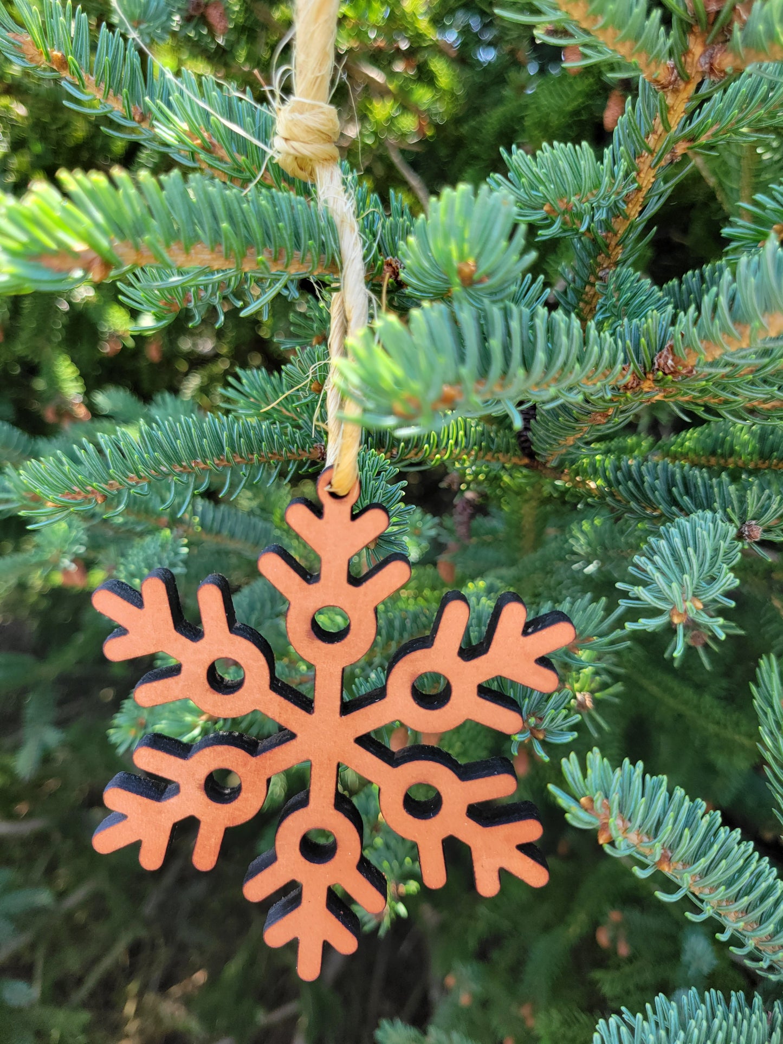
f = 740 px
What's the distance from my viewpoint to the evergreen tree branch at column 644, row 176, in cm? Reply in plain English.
14.1 cm from the camera.
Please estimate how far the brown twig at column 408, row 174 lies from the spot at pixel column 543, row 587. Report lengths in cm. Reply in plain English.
That's roughly 12.8 cm.
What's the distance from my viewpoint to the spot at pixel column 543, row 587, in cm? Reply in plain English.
That's 22.2 cm.
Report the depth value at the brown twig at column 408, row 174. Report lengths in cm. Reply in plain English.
It's about 21.8 cm away.
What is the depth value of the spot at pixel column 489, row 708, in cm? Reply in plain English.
I'd estimate 15.6 cm.
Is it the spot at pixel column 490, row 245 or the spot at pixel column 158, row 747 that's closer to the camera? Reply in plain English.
The spot at pixel column 490, row 245 is closer to the camera.
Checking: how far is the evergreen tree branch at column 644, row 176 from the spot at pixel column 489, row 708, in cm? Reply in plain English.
Straight line: 10.9 cm.
